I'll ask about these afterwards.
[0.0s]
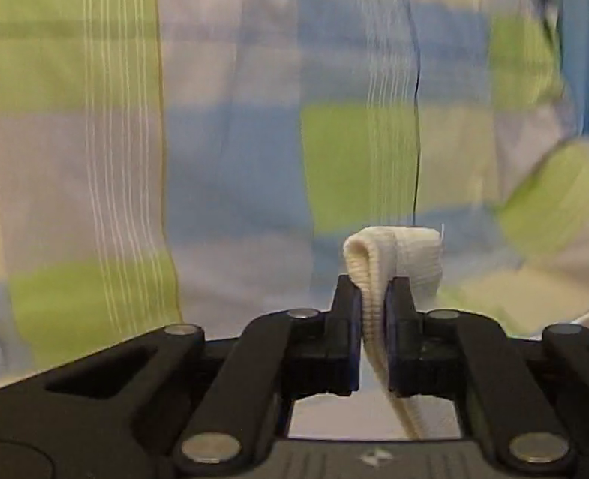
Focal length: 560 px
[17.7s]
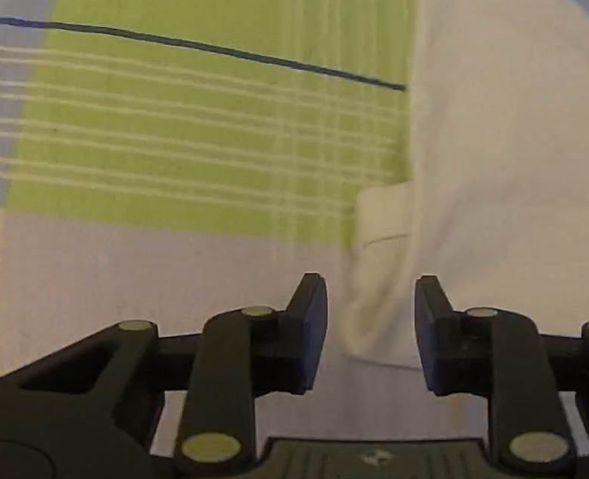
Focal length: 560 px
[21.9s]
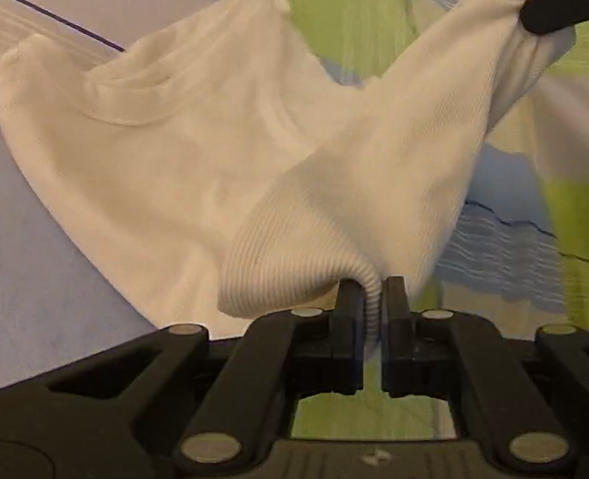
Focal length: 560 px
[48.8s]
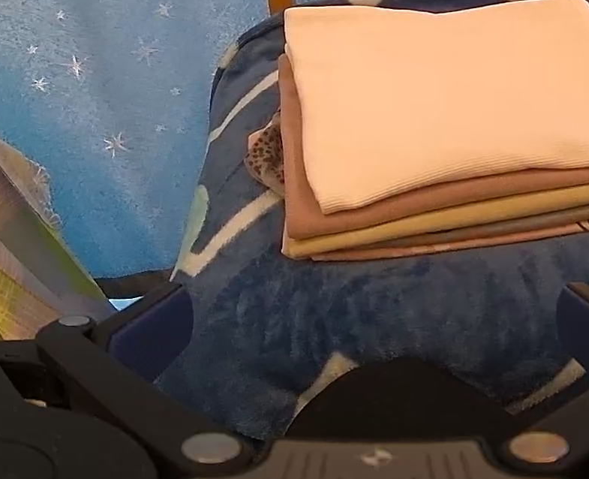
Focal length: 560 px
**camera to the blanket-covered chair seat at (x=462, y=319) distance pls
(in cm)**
27.6 centimeters.

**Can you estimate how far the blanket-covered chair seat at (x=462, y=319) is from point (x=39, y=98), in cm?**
49.1 centimeters.

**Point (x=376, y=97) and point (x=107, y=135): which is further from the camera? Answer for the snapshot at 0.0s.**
Point (x=376, y=97).

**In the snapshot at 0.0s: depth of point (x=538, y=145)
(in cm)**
76.7 centimeters.

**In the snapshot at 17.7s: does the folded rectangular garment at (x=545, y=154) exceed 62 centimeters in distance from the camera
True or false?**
False.

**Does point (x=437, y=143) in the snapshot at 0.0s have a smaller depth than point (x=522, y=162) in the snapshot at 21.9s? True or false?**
False.

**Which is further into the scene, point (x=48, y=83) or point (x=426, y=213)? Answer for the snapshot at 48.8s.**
Point (x=48, y=83).

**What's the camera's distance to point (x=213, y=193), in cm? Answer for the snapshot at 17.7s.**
19.2 centimeters.

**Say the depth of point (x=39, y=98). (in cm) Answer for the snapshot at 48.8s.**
54.8 centimeters.

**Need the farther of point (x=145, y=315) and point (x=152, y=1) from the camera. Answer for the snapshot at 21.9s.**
Point (x=152, y=1).

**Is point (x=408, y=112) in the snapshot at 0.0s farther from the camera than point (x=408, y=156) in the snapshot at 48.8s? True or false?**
True.

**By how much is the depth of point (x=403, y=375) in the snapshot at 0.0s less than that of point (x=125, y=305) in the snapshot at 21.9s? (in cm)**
15.1 centimeters.

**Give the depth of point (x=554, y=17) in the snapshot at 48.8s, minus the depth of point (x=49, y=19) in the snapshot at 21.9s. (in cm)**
4.7 centimeters.

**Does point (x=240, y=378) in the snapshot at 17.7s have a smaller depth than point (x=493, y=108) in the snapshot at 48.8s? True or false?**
True.

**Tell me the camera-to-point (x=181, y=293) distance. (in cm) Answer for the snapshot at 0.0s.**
55.6 centimeters.

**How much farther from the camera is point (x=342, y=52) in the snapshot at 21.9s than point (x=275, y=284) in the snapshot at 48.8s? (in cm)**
10.6 centimeters.

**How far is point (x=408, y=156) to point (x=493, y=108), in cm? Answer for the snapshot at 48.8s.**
6.3 centimeters.

